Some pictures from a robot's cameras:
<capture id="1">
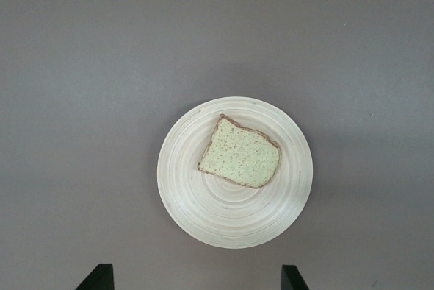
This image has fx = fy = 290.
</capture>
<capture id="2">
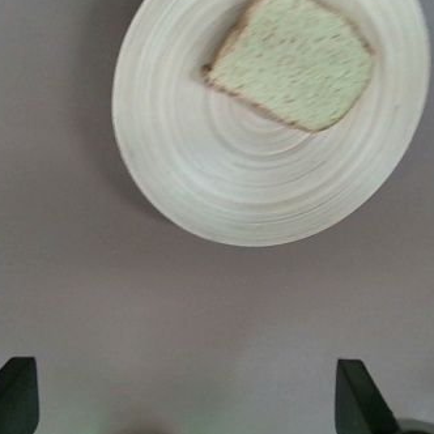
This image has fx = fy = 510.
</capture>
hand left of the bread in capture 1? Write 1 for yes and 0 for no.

1

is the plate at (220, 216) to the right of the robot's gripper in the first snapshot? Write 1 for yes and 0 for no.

1

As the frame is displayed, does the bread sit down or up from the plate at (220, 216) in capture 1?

up

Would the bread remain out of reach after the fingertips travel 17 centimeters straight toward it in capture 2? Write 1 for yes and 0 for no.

1

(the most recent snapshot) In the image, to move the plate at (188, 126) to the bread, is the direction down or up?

up

